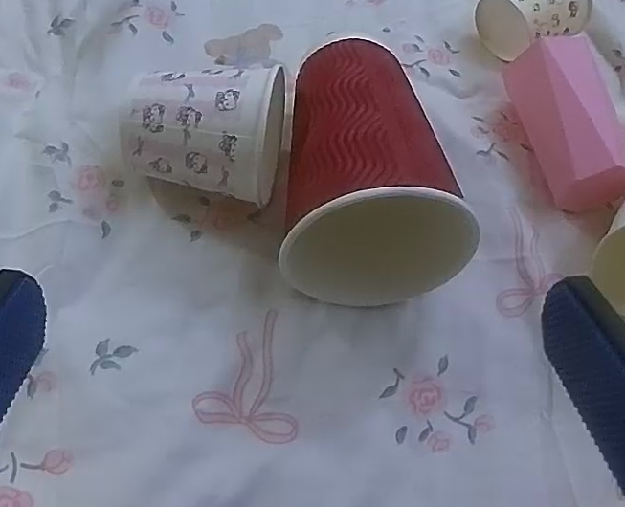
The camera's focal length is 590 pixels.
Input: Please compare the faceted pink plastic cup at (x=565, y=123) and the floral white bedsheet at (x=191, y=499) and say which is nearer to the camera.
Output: The floral white bedsheet.
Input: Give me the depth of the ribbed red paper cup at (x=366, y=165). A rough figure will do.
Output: 232 millimetres.
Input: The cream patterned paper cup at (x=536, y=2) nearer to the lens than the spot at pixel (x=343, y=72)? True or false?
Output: False.
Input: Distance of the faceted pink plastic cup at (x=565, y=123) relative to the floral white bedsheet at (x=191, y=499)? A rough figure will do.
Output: 272 millimetres.
